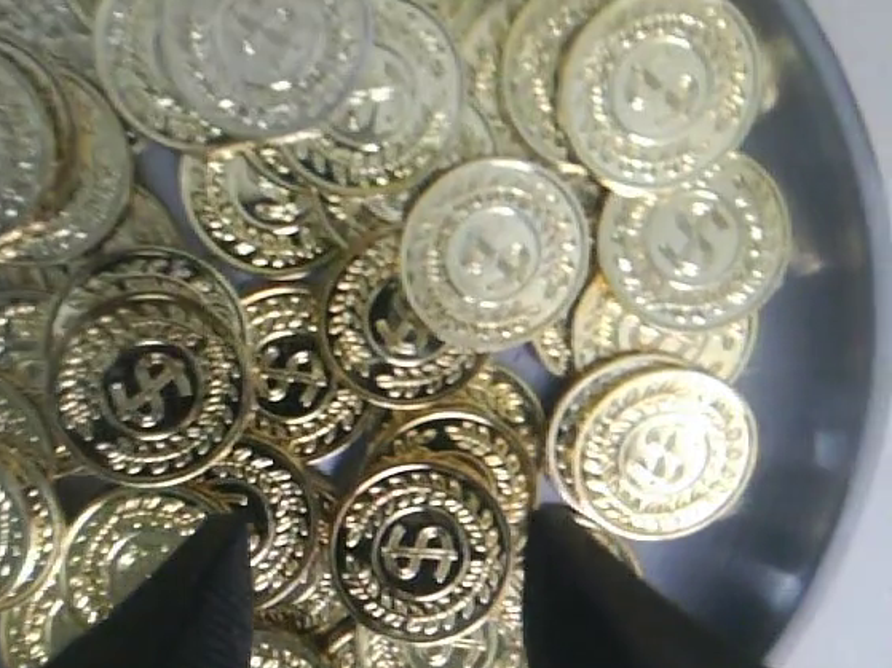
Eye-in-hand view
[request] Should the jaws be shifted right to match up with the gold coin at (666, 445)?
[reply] yes
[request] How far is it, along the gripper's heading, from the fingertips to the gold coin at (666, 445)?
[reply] Something like 1.2 in.
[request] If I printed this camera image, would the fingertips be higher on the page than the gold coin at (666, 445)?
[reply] No.
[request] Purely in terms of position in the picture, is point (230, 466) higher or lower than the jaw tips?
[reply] Point (230, 466) is higher in the picture.
